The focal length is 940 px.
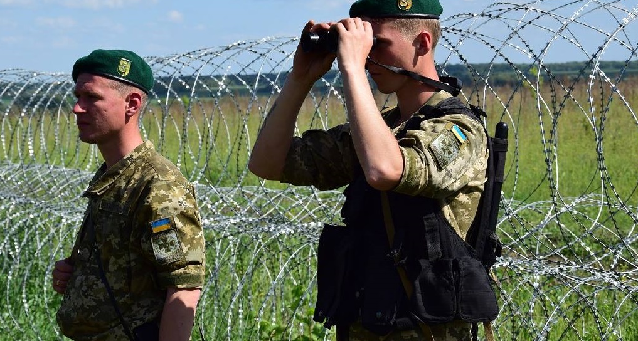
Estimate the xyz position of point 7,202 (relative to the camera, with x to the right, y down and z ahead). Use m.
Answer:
(-2.55, 0.26, 7.61)

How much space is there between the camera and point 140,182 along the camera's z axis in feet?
9.60

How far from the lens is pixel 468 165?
246cm

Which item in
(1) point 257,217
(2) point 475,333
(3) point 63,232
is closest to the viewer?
(2) point 475,333

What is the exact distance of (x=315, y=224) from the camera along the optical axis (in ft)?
17.1

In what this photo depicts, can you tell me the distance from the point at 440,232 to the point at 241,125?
3649mm

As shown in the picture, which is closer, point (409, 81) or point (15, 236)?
point (409, 81)

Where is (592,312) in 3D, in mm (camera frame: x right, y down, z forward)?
(1164, 605, 4030)

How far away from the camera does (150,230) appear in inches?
111

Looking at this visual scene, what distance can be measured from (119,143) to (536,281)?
2.37 metres

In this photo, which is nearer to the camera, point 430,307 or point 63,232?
point 430,307

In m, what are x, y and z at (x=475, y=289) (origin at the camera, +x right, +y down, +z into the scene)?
(0.41, 0.32, 2.50)

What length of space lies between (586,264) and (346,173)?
1.56m

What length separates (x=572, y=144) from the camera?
14085 mm

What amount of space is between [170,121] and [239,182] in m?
12.0

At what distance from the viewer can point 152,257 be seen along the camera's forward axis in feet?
9.24

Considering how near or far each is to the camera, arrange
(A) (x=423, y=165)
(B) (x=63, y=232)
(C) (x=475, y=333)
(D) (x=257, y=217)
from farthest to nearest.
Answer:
(B) (x=63, y=232) → (D) (x=257, y=217) → (C) (x=475, y=333) → (A) (x=423, y=165)

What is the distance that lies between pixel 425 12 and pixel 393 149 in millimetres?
527

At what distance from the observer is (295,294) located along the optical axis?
510 centimetres

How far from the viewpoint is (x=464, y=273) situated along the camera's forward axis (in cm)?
250

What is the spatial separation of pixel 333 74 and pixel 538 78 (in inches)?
220

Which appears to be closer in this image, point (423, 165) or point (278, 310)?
point (423, 165)

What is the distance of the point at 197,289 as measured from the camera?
2858mm
